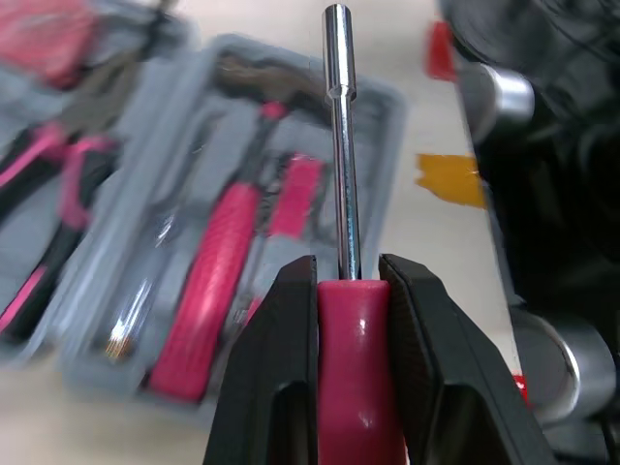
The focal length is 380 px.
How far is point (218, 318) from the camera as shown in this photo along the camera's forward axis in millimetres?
167

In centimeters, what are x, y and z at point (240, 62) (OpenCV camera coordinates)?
(-4.3, -10.1, 22.3)

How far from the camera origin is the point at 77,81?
0.198 meters

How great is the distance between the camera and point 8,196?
0.568ft

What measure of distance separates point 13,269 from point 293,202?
5.05 inches

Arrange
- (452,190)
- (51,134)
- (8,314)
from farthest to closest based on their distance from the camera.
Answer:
1. (452,190)
2. (51,134)
3. (8,314)

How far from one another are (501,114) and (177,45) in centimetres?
26.9

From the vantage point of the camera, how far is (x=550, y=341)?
275 mm

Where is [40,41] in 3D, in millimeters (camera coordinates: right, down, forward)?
(-144, -102, 197)

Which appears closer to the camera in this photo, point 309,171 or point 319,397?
point 319,397

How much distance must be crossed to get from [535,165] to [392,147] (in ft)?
0.490

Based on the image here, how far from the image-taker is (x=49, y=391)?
0.156 metres

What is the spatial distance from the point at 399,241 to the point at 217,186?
0.103 meters

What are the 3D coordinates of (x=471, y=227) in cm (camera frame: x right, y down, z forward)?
(9.5, -0.4, 22.8)

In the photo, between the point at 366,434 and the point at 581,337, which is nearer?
the point at 366,434

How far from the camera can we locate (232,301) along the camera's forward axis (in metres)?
0.175

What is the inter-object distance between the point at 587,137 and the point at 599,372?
0.170 meters

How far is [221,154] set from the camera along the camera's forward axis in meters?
0.199

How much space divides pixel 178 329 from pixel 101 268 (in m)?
0.043

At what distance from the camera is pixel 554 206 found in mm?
279

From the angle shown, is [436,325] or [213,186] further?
[213,186]

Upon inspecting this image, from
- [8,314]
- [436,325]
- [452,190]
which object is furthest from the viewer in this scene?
[452,190]

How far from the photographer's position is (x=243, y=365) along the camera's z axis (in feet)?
0.202
